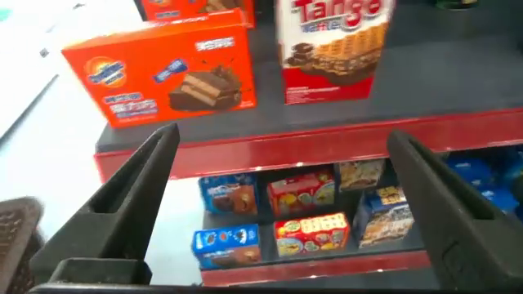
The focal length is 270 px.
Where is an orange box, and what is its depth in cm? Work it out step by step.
Position in the image: (166, 72)
Edge pixels: (82, 82), (249, 57)
Size in pixels = √((249 - 82)² + (82 - 57)²) = 169 px
Actual size ≈ 16.1 cm
Distance from the camera = focal length × actual size / size in pixels = 270 × 16.1 / 169 = 25.7 cm
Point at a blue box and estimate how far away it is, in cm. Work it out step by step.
Position in the image: (225, 247)
Edge pixels: (193, 251), (258, 243)
Size in pixels = √((258 - 193)² + (251 - 243)²) = 65 px
Actual size ≈ 12.4 cm
Distance from the camera = focal length × actual size / size in pixels = 270 × 12.4 / 65 = 51.5 cm
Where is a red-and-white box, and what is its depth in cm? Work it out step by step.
Position in the image: (331, 29)
Edge pixels: (279, 52), (381, 52)
Size in pixels = 381 - 279 = 102 px
Actual size ≈ 9.8 cm
Distance from the camera = focal length × actual size / size in pixels = 270 × 9.8 / 102 = 25.9 cm
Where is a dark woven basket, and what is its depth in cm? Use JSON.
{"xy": [20, 211], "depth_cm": 30.6}
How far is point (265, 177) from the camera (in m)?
0.628
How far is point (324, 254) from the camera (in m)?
0.535
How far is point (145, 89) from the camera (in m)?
0.266
